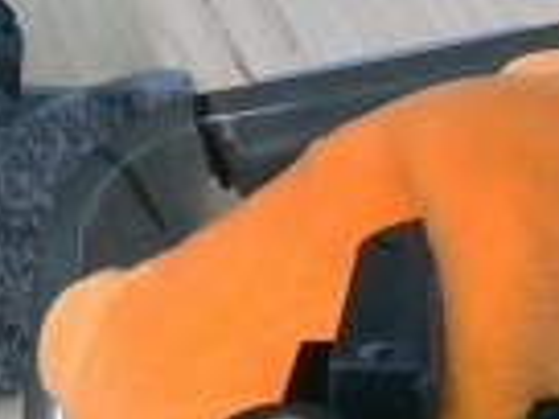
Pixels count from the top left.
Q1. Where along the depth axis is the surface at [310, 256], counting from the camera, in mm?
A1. 122mm

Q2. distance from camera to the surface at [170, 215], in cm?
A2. 21.7cm

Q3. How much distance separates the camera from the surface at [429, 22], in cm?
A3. 39.7cm

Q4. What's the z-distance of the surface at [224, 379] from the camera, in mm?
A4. 110mm

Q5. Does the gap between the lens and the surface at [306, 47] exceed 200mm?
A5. yes

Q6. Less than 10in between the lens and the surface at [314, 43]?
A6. no

